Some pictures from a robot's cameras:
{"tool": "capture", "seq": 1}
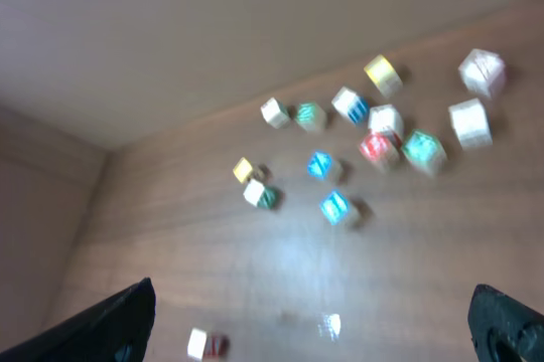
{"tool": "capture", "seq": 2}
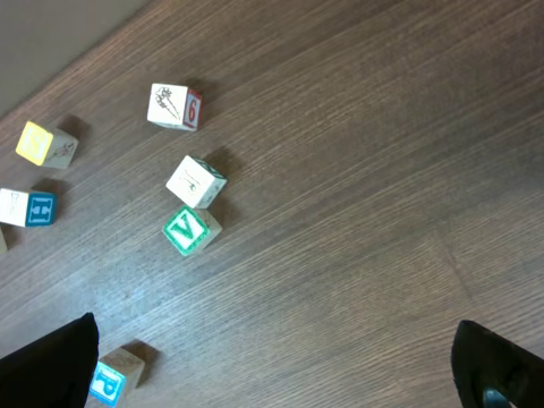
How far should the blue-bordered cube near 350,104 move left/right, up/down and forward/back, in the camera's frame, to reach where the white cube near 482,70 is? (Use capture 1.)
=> 135 mm right, 20 mm up, 82 mm back.
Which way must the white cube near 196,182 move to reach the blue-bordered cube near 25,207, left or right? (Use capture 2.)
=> Left.
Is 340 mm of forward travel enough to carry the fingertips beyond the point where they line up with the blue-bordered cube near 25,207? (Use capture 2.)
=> Yes.
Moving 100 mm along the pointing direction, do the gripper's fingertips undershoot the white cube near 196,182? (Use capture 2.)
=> Yes.
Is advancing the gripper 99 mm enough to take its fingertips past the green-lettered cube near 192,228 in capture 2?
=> No.
